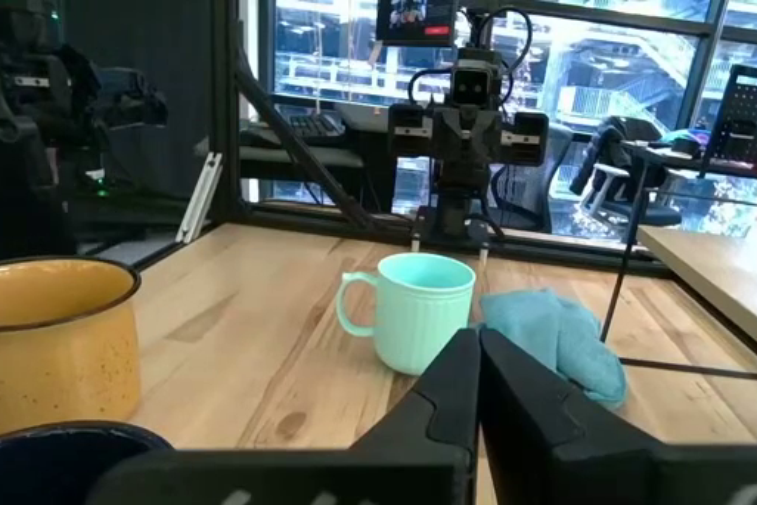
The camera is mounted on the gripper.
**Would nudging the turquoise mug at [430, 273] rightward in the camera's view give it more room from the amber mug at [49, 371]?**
yes

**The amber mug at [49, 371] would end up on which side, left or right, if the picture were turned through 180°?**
right

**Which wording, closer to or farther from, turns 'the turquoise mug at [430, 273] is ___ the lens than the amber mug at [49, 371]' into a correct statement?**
farther from

